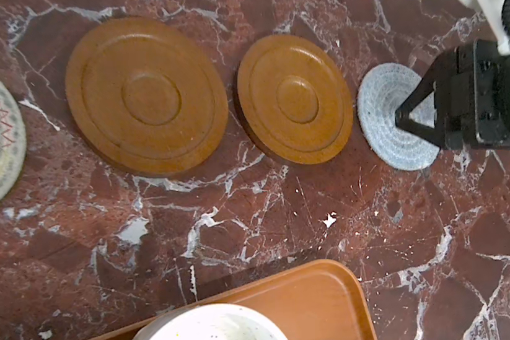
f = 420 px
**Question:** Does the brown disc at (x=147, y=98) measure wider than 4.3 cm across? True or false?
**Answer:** true

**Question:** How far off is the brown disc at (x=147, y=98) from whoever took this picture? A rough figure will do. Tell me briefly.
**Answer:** About 30 cm from the camera.

